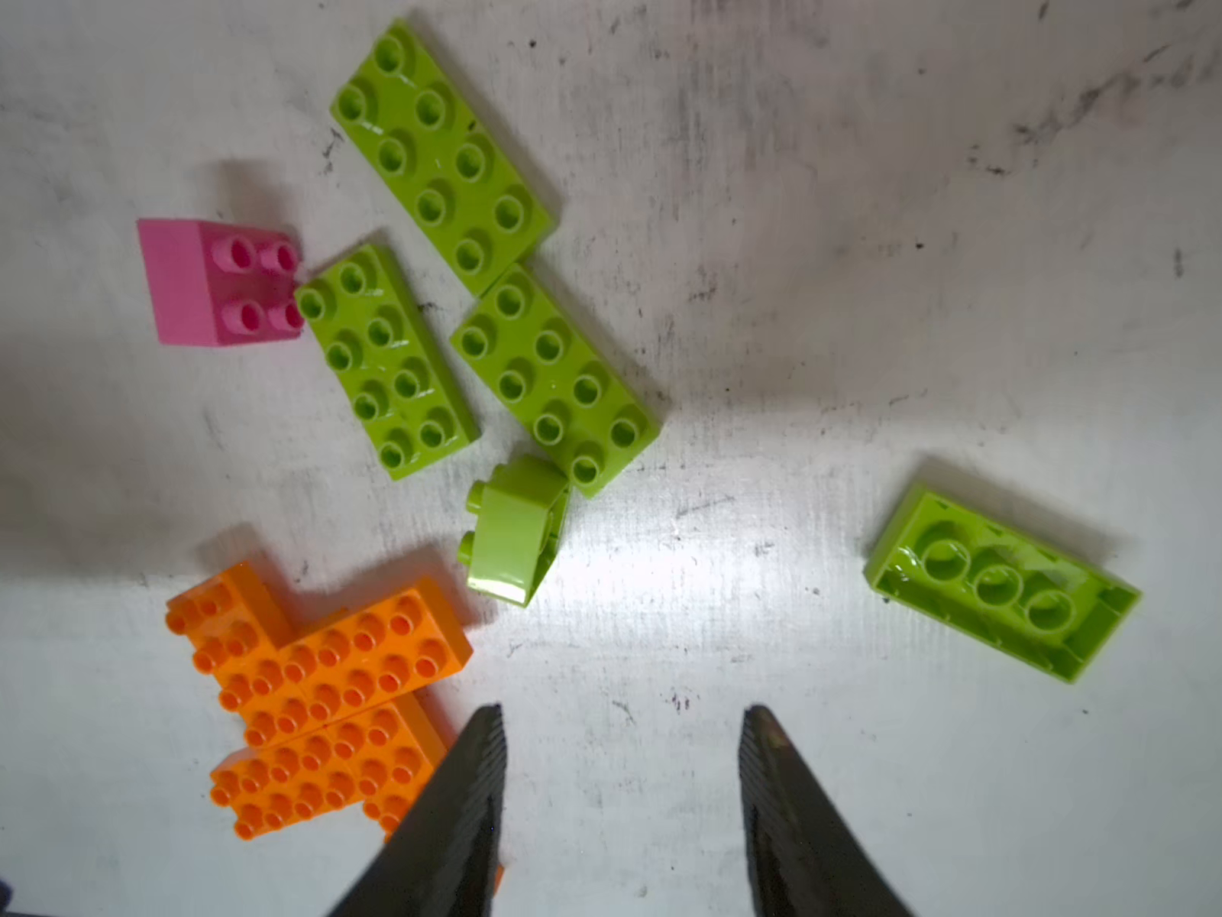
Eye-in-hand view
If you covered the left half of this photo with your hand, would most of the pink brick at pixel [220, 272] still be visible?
No.
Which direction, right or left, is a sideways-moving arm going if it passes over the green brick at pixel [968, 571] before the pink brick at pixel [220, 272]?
Left.
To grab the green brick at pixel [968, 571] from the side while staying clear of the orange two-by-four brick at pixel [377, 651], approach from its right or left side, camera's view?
Right.
